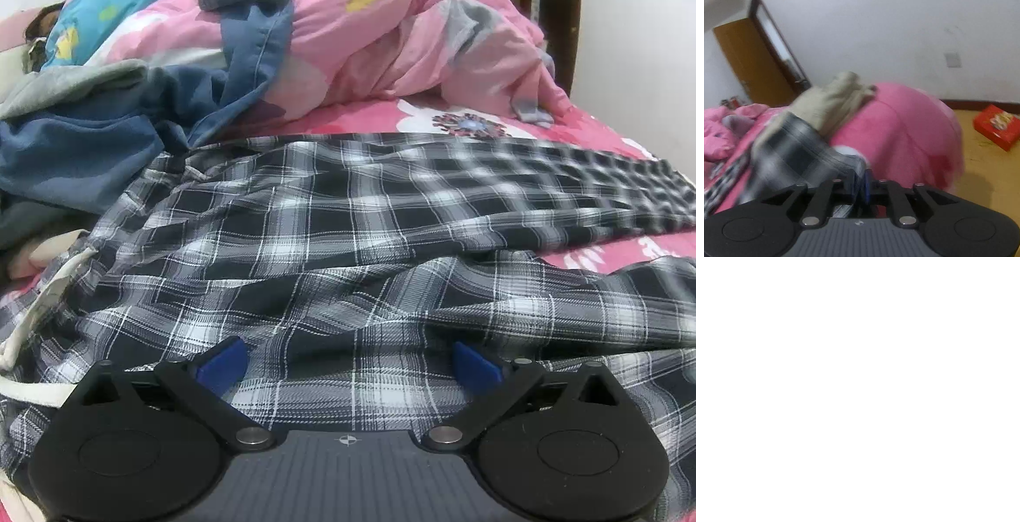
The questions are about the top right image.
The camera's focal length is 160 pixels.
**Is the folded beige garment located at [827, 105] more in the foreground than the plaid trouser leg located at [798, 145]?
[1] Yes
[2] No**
[2]

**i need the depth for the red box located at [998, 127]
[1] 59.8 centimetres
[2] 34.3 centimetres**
[1]

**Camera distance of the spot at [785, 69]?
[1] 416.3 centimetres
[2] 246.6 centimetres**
[2]

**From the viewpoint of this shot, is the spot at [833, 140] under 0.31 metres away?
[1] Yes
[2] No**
[1]

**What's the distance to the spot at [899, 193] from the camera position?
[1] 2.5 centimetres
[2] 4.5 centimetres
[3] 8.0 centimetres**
[3]

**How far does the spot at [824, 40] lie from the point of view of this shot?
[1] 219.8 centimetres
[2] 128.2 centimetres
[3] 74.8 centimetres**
[2]

